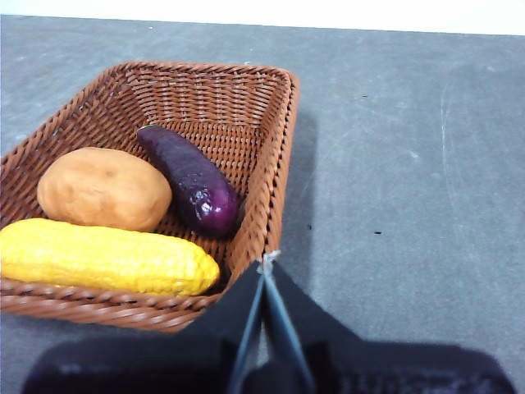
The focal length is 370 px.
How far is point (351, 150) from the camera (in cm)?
37.4
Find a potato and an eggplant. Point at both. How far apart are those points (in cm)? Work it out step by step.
Potato: at (93, 186), depth ≈ 22.4 cm
Eggplant: at (205, 197), depth ≈ 24.5 cm
Gap across the image ≈ 6.4 cm
Depth gap = 24.5 - 22.4 = 2.1 cm
Total distance = √(gap across the image² + depth gap²) = √(6.4² + 2.1²) = 6.7 cm
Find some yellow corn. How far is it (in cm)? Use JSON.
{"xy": [46, 250], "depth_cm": 20.4}
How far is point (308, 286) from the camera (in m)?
0.251
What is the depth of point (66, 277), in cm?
20.1
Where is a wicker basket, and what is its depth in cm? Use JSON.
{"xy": [235, 111], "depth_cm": 38.3}
